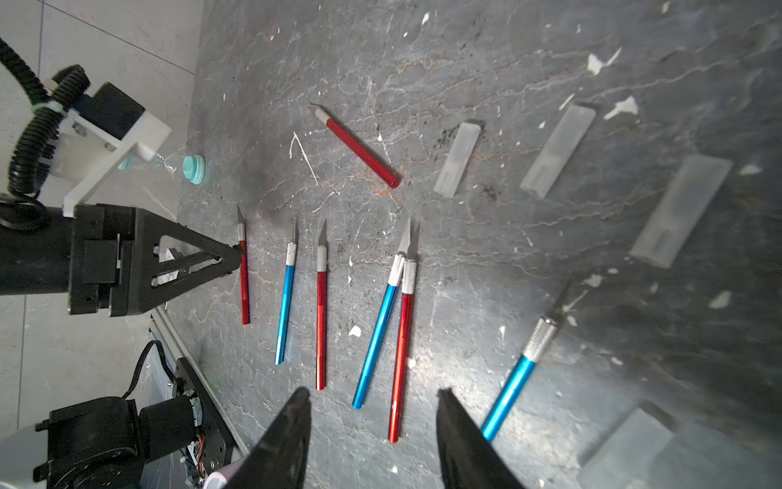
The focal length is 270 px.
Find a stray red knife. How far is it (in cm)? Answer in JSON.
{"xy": [240, 218], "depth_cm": 34.6}
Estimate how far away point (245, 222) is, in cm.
33.6
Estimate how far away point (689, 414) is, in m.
0.11
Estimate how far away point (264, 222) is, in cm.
30.8
